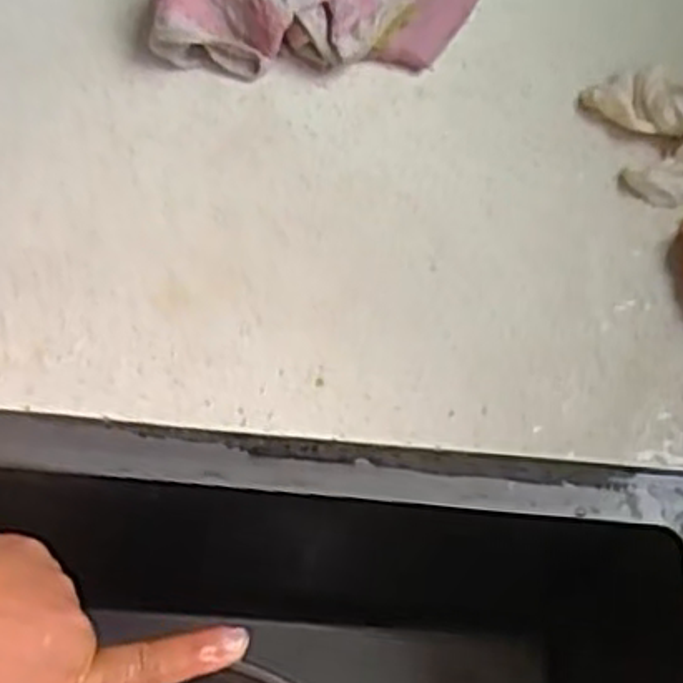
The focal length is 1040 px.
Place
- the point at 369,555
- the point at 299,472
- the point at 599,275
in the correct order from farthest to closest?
the point at 369,555, the point at 599,275, the point at 299,472

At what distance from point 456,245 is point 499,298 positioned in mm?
33

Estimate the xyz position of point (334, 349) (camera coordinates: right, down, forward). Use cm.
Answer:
(-0.3, 0.4, 46.2)

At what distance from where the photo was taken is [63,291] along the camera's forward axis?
0.476 m

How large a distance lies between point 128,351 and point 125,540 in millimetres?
101

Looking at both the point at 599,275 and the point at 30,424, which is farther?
the point at 599,275

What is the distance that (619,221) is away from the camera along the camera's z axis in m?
0.499

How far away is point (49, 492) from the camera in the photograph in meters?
0.445

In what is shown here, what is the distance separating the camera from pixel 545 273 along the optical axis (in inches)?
19.14

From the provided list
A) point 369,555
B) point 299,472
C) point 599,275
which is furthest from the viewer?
point 369,555

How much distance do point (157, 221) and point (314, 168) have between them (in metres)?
0.081

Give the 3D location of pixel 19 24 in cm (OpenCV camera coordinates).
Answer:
(-16.8, -16.5, 53.1)

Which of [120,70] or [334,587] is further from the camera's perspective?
[334,587]

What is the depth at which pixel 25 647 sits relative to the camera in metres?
0.423

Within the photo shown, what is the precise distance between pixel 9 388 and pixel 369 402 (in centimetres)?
15.5

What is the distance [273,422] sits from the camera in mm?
447

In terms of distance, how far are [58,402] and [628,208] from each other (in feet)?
0.922

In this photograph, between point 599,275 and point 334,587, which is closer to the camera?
point 599,275

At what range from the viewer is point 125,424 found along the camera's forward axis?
17.51 inches

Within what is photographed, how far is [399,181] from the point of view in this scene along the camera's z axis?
1.648ft

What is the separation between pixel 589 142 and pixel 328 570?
0.865ft

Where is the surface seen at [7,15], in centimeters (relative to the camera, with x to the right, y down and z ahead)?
(-17.5, -17.0, 53.3)

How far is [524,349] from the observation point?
0.468m
